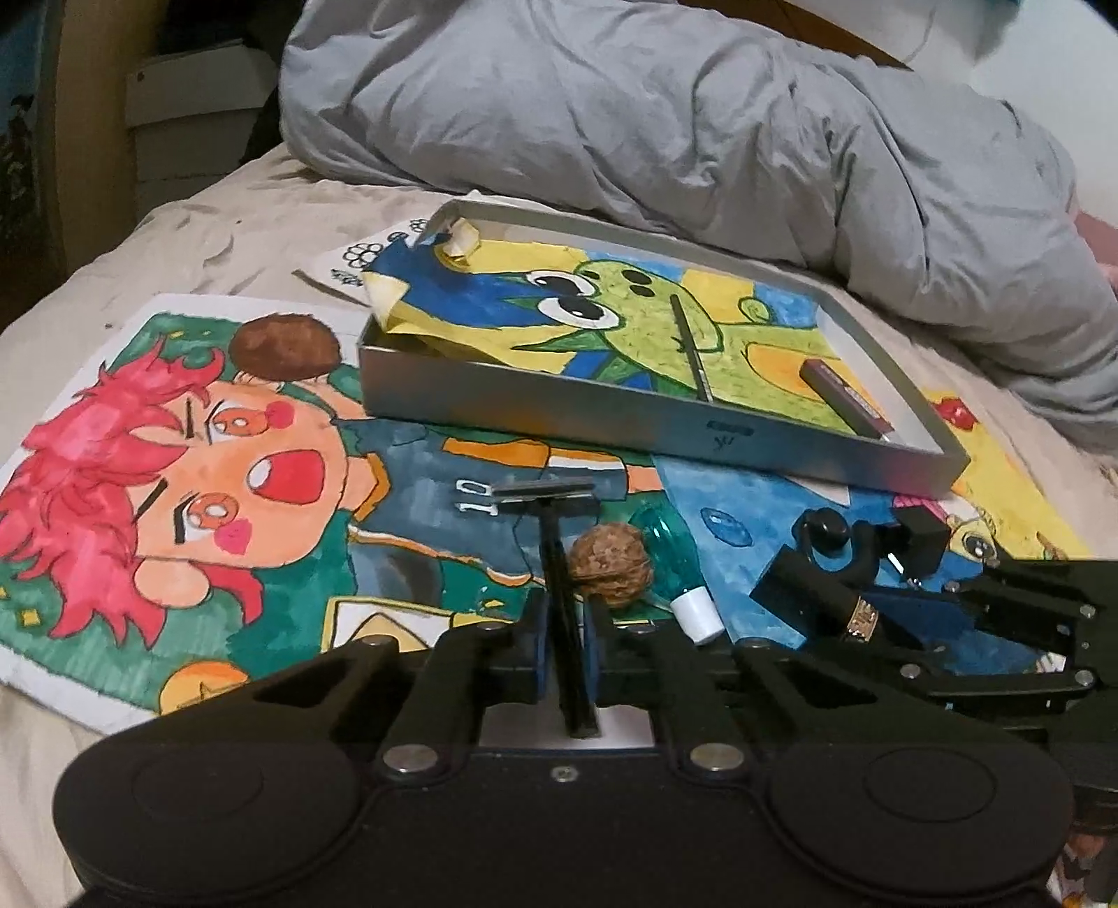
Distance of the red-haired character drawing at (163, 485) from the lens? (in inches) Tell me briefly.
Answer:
About 6.4 inches from the camera.
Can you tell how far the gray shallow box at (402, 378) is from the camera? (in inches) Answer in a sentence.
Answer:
The camera is 8.3 inches from the gray shallow box at (402, 378).
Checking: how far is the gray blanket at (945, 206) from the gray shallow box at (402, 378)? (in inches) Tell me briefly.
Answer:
roughly 24.6 inches
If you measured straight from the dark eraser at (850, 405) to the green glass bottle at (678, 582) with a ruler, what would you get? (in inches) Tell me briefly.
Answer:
Approximately 8.3 inches.
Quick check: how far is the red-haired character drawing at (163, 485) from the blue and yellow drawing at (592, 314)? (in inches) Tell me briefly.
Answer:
approx 10.8 inches
